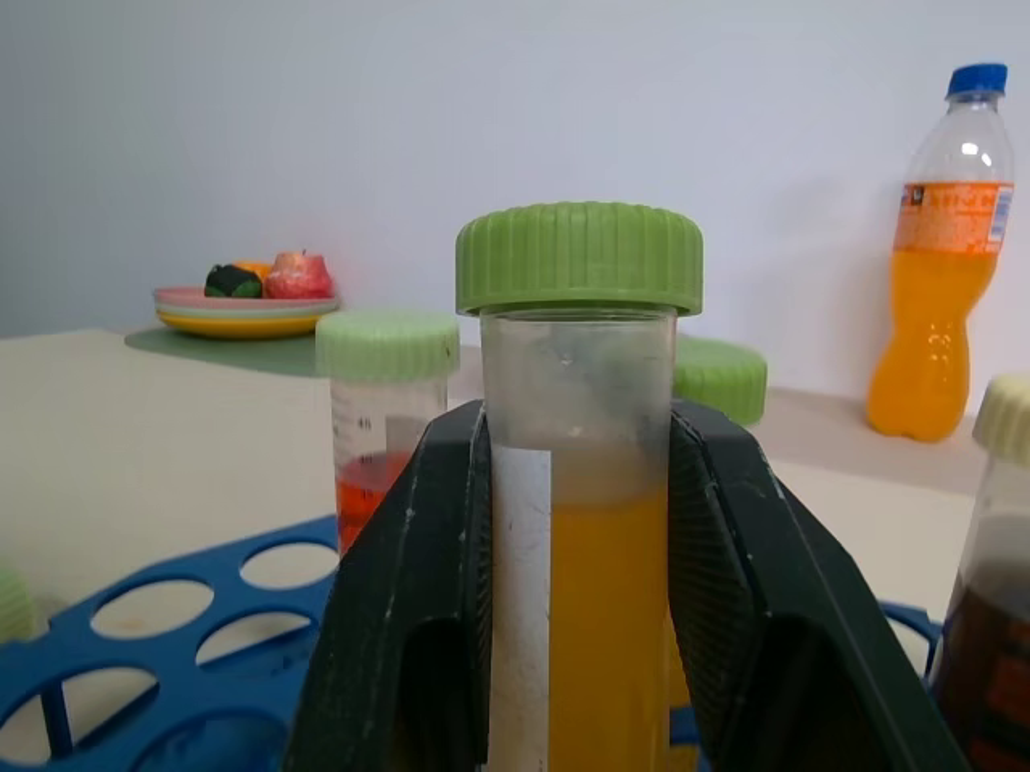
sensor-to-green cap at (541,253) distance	3 inches
